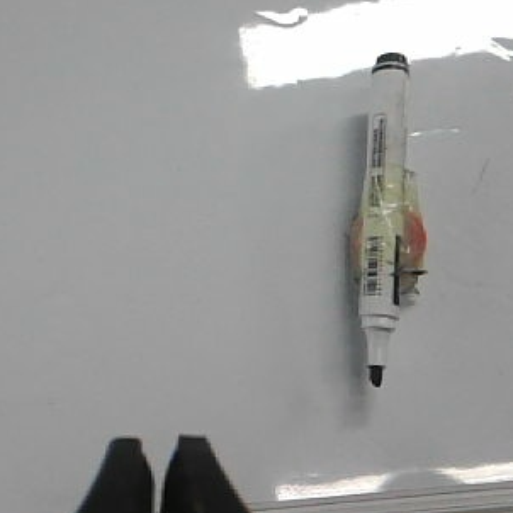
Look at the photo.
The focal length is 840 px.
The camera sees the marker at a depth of 32.5 centimetres.
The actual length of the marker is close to 13.6 centimetres.
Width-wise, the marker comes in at 1.6 centimetres.
